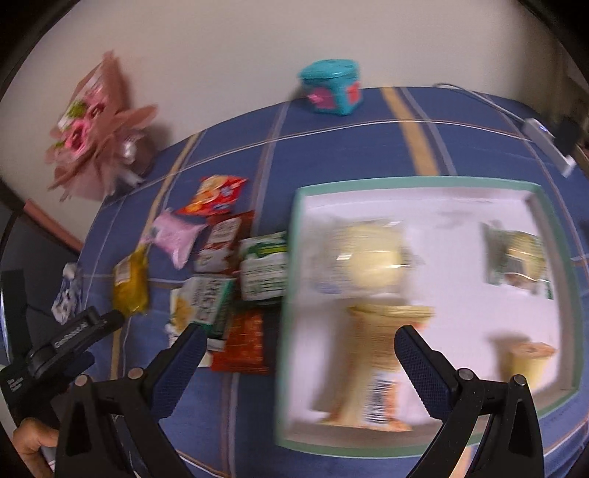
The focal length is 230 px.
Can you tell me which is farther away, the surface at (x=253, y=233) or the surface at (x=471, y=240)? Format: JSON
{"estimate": "surface at (x=253, y=233)"}
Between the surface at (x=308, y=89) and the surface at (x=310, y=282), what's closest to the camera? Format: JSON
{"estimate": "surface at (x=310, y=282)"}
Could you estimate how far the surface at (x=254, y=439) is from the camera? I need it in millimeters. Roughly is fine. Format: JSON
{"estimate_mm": 151}
